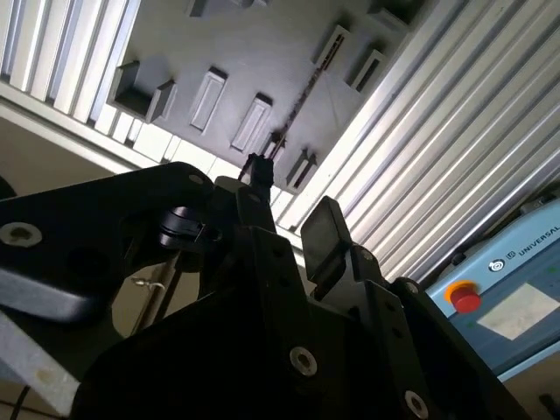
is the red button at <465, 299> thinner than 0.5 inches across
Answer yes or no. no
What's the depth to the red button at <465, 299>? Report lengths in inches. 14.8 inches
